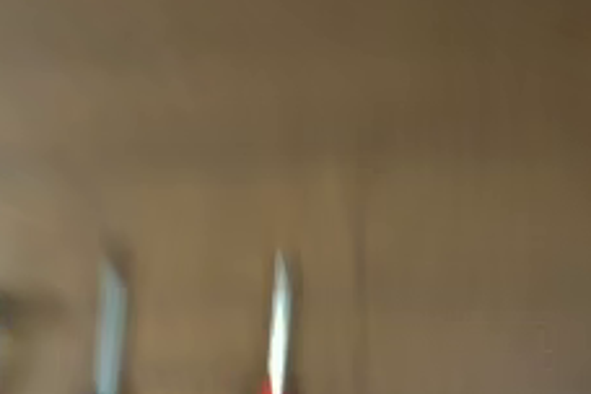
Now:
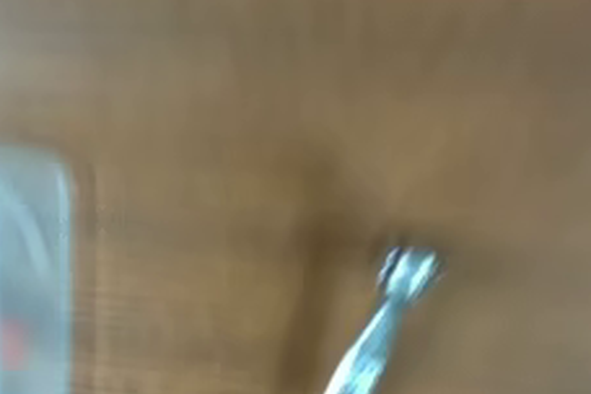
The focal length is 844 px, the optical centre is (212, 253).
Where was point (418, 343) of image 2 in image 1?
[19, 372]
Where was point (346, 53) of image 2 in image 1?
out of view
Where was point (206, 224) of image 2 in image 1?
out of view
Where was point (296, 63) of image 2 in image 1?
out of view
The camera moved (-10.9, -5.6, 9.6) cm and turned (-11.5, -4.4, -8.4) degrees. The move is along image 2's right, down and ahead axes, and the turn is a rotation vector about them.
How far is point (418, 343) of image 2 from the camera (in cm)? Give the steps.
Match in image 1: (19, 372)
Lens distortion: small
With the camera's turn undone = (19, 372) rotated by (11.5, 4.4, 8.4) degrees = (84, 178)
Disparity in x = 84 - 418 = -334 px
Pixels from centre = 84 - 212 = -128 px
Depth = (focal length * move right - pixels from centre * move ahead) / disparity = (844 * (-10.9) - (-128) * 9.6) / (-334) = (-9199.6 - (-1228.8)) / (-334) = -7970.8 / (-334) = 23.9 cm
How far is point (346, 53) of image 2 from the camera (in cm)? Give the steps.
Match in image 1: out of view, so can't triangulate
Estimated depth: about 23.1 cm
